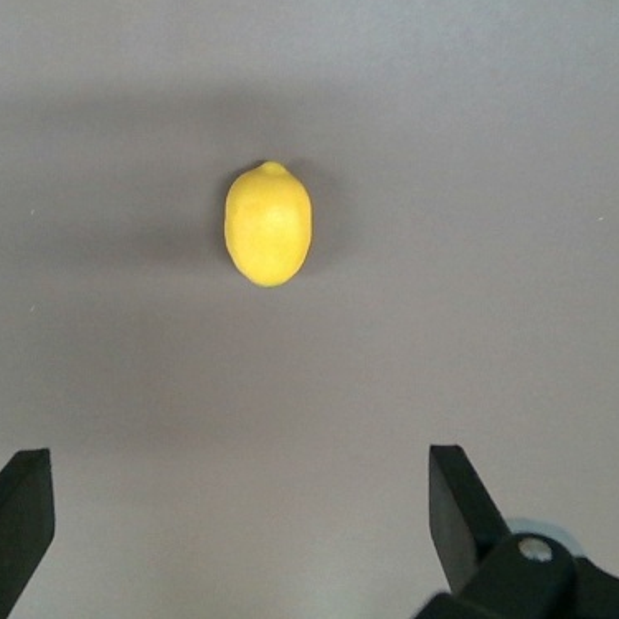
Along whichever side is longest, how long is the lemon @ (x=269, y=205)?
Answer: About 0.089 meters.
